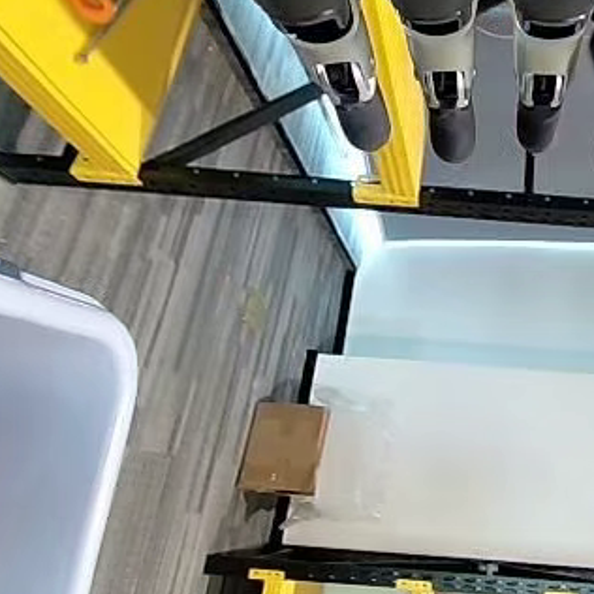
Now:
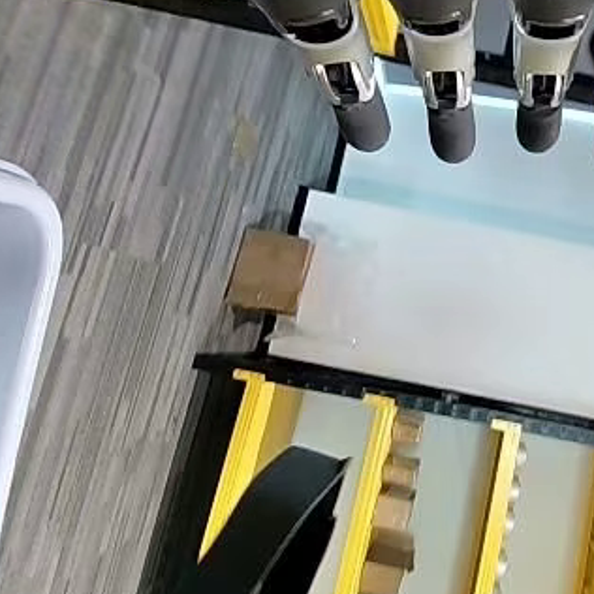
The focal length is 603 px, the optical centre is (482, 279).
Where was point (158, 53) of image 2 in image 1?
[173, 238]
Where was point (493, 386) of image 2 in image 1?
[536, 548]
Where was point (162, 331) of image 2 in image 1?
[173, 535]
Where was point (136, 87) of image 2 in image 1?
[151, 274]
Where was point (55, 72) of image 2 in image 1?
[73, 267]
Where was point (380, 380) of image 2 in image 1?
[408, 558]
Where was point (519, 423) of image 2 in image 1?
[576, 593]
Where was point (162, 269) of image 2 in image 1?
[174, 463]
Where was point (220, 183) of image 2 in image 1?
[232, 360]
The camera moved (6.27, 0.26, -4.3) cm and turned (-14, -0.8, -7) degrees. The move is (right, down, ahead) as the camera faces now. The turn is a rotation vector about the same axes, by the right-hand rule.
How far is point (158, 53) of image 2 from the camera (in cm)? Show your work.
Match in image 1: (173, 238)
Lens distortion: too large to triangulate
Estimated depth ≈ 106.2 cm
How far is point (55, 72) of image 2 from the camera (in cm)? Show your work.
Match in image 1: (73, 267)
Lens distortion: too large to triangulate
Estimated depth ≈ 87.1 cm
